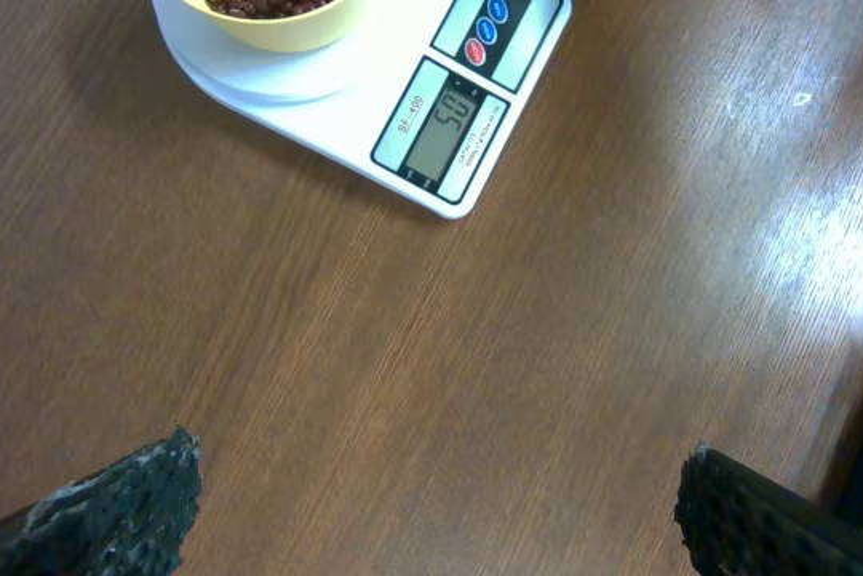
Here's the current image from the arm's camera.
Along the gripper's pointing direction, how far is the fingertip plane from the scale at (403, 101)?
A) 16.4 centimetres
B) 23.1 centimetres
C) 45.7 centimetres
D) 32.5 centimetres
B)
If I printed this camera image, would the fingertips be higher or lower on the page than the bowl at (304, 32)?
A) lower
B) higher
A)
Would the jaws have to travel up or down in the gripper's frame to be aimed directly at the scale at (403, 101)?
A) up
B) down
A)
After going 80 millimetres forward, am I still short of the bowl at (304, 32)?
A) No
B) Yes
B)
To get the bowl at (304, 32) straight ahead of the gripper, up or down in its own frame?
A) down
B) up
B)
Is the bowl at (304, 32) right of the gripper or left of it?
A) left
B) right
A)
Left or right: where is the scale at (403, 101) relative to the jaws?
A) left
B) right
A)
